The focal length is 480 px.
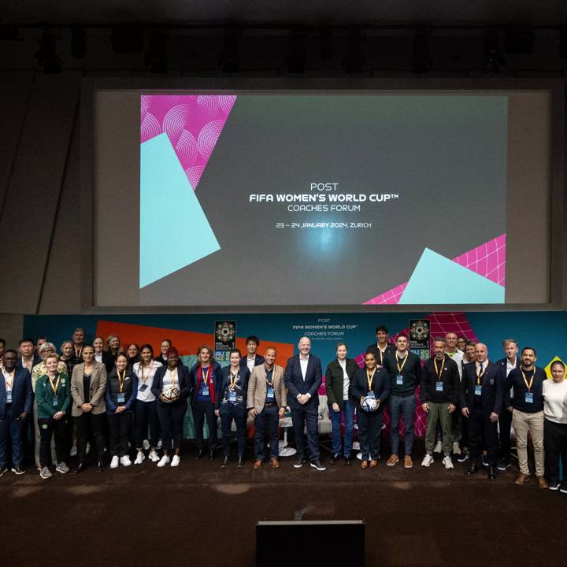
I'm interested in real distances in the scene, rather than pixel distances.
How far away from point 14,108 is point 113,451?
4831mm

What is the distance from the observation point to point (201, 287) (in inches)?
224

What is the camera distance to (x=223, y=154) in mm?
5633

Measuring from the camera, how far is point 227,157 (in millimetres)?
5633

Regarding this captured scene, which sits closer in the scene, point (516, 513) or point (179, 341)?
point (516, 513)

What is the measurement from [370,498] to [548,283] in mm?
3233

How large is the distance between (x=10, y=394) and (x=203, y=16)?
4.81 m

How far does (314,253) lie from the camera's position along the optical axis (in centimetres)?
566

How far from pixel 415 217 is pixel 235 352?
2.62 meters

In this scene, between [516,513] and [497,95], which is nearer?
[516,513]

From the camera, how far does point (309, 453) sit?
5848 mm

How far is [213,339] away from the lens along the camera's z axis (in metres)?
6.44

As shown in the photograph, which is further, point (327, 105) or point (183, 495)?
point (327, 105)

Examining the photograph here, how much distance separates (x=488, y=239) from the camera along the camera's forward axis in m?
5.65

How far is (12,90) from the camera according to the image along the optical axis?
22.0 feet

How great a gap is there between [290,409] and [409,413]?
1.38 metres

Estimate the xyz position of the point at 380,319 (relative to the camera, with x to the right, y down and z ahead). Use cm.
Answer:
(129, 48, 643)

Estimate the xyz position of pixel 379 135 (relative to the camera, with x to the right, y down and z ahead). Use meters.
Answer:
(1.11, -1.72, 5.62)

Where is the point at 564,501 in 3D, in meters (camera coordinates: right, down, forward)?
(2.65, 2.06, 4.58)

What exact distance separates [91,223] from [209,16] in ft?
9.12

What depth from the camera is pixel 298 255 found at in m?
5.67
